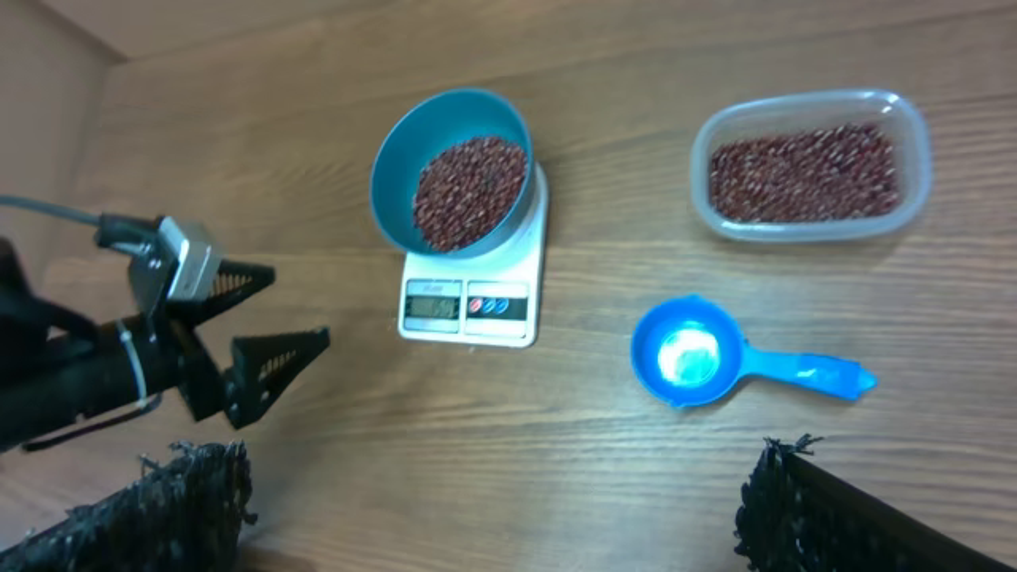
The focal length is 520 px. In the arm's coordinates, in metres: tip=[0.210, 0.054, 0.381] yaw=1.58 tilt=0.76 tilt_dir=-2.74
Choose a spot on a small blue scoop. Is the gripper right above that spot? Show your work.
Small blue scoop: pixel (693, 355)
Spot straight below the gripper: (658, 434)
Gap right in the image ≈ 0.035 m
Gap up in the image ≈ 0.066 m
Image right, in the arm's axes = (cos(yaw), sin(yaw)) = (cos(1.58), sin(1.58)) = (-0.009, 1.000)
Image up, in the arm's axes = (-sin(yaw), cos(yaw)) = (-1.000, -0.009)
Move = gap right · image right + gap up · image up = 0.035 · (-0.009, 1.000) + 0.066 · (-1.000, -0.009) = (-0.066, 0.034) m
New position = tip + move = (0.210, 0.054) + (-0.066, 0.034) = (0.144, 0.088) m
Distance to move = √((-0.066)² + 0.034²) = 0.074 m
Lined up (within 0.02 m)? 0.074 ≥ 0.02, so no
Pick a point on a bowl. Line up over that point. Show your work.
Bowl: pixel (820, 110)
Spot straight below the gripper: (658, 434)
Gap right in the image ≈ 0.147 m
Gap up in the image ≈ 0.252 m
Image right, in the arm's axes = (cos(yaw), sin(yaw)) = (cos(1.58), sin(1.58)) = (-0.009, 1.000)
Image up, in the arm's axes = (-sin(yaw), cos(yaw)) = (-1.000, -0.009)
Move = gap right · image right + gap up · image up = 0.147 · (-0.009, 1.000) + 0.252 · (-1.000, -0.009) = (-0.253, 0.145) m
New position = tip + move = (0.210, 0.054) + (-0.253, 0.145) = (-0.043, 0.199) m
Distance to move = √((-0.253)² + 0.145²) = 0.292 m
Lined up before moving (within 0.02 m)? 0.292 ≥ 0.02, so no
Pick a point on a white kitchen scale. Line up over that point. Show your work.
White kitchen scale: pixel (471, 296)
Spot straight below the gripper: (658, 434)
Gap right in the image ≈ -0.175 m
Gap up in the image ≈ 0.135 m
Image right, in the arm's axes = (cos(yaw), sin(yaw)) = (cos(1.58), sin(1.58)) = (-0.009, 1.000)
Image up, in the arm's axes = (-sin(yaw), cos(yaw)) = (-1.000, -0.009)
Move = gap right · image right + gap up · image up = -0.175 · (-0.009, 1.000) + 0.135 · (-1.000, -0.009) = (-0.133, -0.176) m
New position = tip + move = (0.210, 0.054) + (-0.133, -0.176) = (0.077, -0.122) m
Distance to move = √((-0.133)² + (-0.176)²) = 0.221 m
Lined up before moving (within 0.02 m)? 0.221 ≥ 0.02, so no
